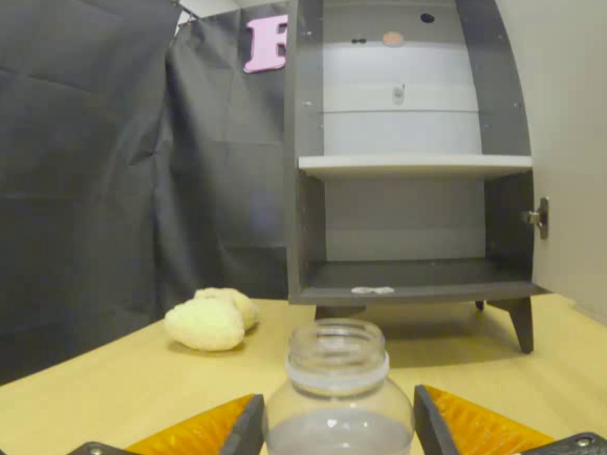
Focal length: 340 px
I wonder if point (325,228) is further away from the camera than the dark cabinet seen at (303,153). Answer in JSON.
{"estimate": true}
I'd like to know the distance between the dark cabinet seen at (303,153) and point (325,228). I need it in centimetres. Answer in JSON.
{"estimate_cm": 26.4}
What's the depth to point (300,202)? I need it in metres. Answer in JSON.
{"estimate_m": 0.486}
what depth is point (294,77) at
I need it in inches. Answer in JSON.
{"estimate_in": 17.8}
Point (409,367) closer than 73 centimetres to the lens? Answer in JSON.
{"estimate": true}
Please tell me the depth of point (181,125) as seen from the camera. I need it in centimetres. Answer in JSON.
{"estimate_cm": 118.1}
